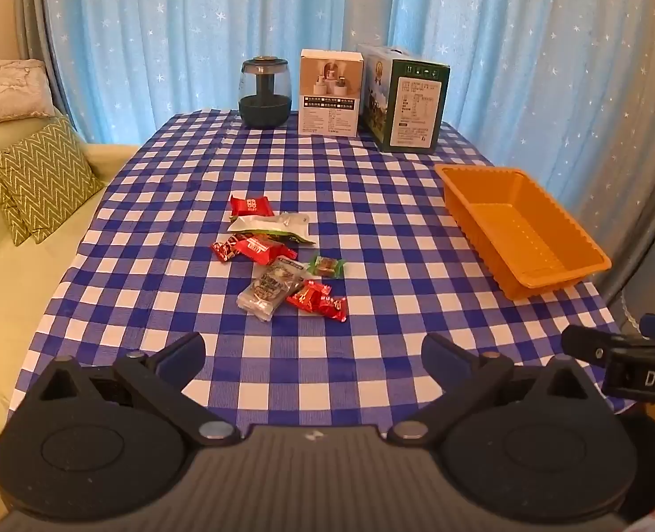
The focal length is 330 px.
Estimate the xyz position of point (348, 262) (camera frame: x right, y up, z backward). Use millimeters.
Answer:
(26, 5, -416)

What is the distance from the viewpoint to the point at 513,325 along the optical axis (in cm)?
35.6

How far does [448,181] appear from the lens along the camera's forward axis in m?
0.464

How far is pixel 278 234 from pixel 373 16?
2.190ft

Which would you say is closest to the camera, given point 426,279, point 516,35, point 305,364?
point 305,364

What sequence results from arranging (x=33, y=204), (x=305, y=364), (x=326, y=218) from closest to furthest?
(x=305, y=364) < (x=326, y=218) < (x=33, y=204)

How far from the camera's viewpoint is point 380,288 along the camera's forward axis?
0.390m

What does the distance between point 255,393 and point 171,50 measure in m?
1.090

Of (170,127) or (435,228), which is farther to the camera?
(170,127)

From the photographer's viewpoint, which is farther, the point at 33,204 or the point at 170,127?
the point at 33,204

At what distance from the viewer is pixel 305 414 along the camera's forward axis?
274 mm

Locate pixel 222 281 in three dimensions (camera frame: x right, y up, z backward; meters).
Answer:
(-0.123, -0.019, -0.377)

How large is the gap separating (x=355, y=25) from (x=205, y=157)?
0.517 metres

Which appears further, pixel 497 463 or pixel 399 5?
pixel 399 5

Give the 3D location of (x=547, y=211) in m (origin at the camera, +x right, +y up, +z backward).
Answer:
(0.377, 0.088, -0.470)

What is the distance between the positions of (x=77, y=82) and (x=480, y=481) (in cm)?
158.6

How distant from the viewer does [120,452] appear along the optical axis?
4.4 cm

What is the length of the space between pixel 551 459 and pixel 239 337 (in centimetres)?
31.4

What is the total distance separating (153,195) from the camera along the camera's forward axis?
48.8 cm

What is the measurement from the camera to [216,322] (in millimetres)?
335

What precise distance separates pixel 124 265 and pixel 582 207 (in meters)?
1.427

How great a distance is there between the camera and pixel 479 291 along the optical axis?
0.394 m

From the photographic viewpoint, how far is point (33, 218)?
800mm
